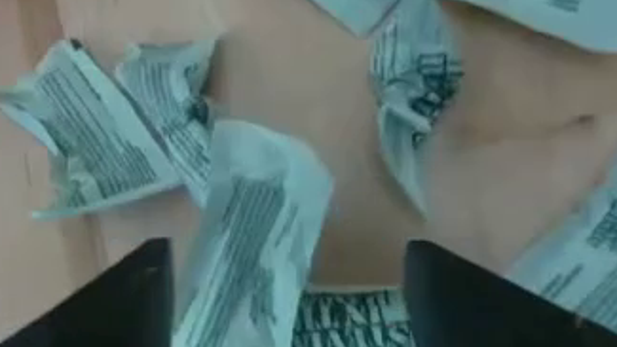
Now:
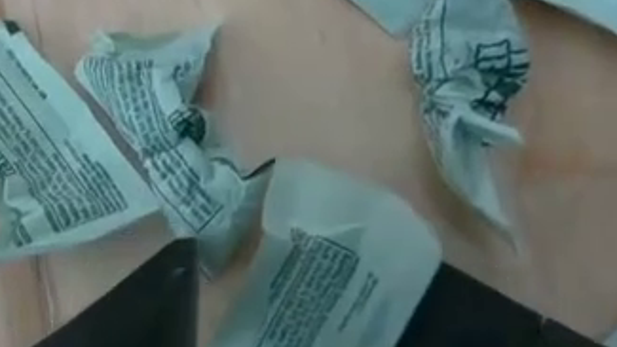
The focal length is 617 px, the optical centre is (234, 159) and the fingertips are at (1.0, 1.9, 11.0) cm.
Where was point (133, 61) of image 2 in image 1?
[156, 64]
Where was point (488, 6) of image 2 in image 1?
[429, 25]
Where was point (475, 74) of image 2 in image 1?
[418, 78]
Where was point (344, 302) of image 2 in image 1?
[277, 227]
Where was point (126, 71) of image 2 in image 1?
[150, 71]
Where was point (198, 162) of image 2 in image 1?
[202, 136]
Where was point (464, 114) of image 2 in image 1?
[395, 108]
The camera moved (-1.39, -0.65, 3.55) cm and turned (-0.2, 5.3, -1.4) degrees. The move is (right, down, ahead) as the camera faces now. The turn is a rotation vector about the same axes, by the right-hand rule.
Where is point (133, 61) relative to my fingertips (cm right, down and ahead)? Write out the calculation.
In image 1: (156, 64)
Lens distortion: small
With the camera's turn undone = (156, 64) rotated by (0.2, -5.3, 1.4) degrees = (100, 58)
Parallax in x = 100 - 133 = -33 px
Pixels from centre = 100 - 234 = -134 px
Depth = (focal length × move right - pixels from centre × move ahead) / parallax = (617 × (-1.39) - (-134) × 3.55) / (-33) = (-857.63 - (-475.7)) / (-33) = -381.93 / (-33) = 11.6 cm
Right of the camera = (x - centre x) × depth / focal length = (133 - 234) × 11.6 / 617 = -1.9 cm
Down from the camera = (y - centre y) × depth / focal length = (61 - 159) × 11.6 / 617 = -1.8 cm
Offset = (right, down, depth) - fingertips = (-1.9, -1.8, 11.6) - (1.0, 1.9, 11.0) = (-2.9, -3.7, 0.6) cm
Between the fingers? no
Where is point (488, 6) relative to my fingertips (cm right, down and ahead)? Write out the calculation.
In image 1: (429, 25)
Lens distortion: small
With the camera's turn undone = (429, 25) rotated by (0.2, -5.3, 1.4) degrees = (371, 30)
Parallax in x = 371 - 488 = -117 px
Pixels from centre = 371 - 234 = 137 px
Depth = (focal length × move right - pixels from centre × move ahead) / parallax = (617 × (-1.39) - 137 × 3.55) / (-117) = (-857.63 - 486.35) / (-117) = -1343.98 / (-117) = 11.5 cm
Right of the camera = (x - centre x) × depth / focal length = (488 - 234) × 11.5 / 617 = 4.7 cm
Down from the camera = (y - centre y) × depth / focal length = (6 - 159) × 11.5 / 617 = -2.9 cm
Offset = (right, down, depth) - fingertips = (4.7, -2.9, 11.5) - (1.0, 1.9, 11.0) = (3.7, -4.8, 0.5) cm
Between the fingers? no
